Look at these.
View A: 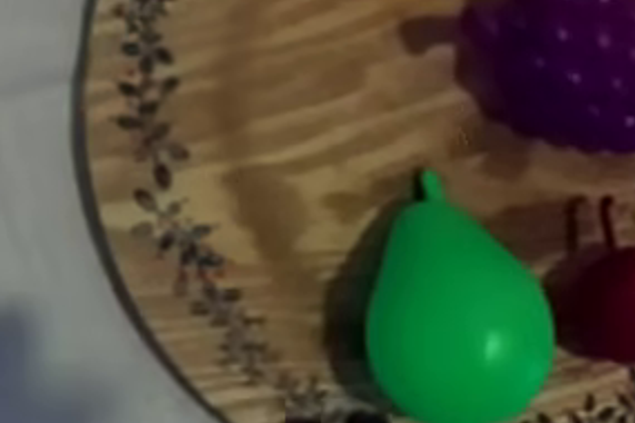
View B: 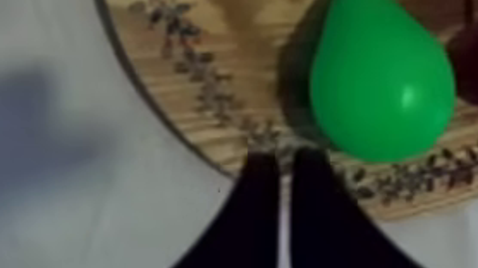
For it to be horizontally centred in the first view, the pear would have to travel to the left.
